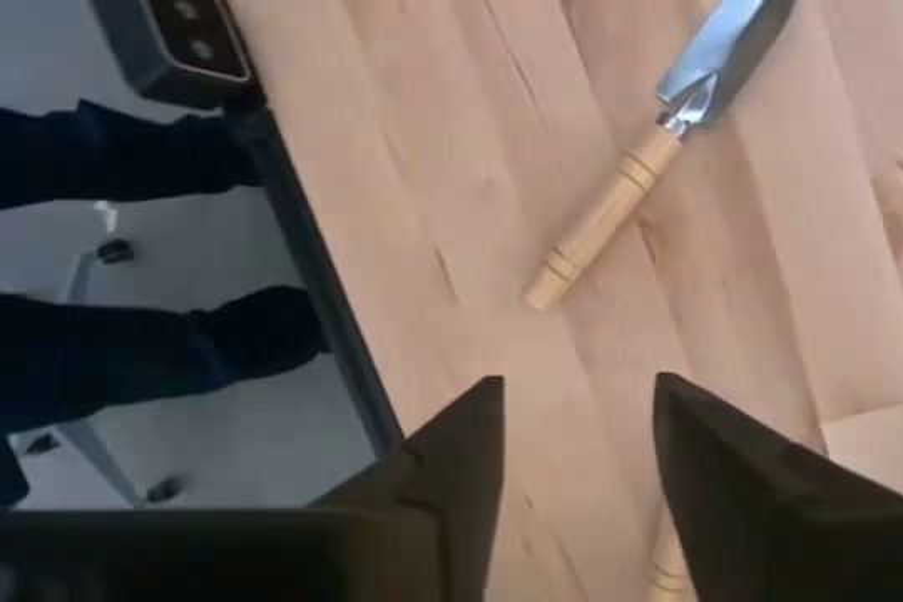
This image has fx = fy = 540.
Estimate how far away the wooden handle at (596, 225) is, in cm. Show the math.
Physical span ≈ 9.1 cm
Edge pixels: (534, 306), (668, 133)
Span in pixels = √((668 - 534)² + (306 - 133)²) = 219 px
Depth = focal length · physical span / span in pixels = 540 · 9.1 / 219 = 22.4 cm
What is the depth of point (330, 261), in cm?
27.6
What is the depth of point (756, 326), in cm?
23.5
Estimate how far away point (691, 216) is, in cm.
23.3
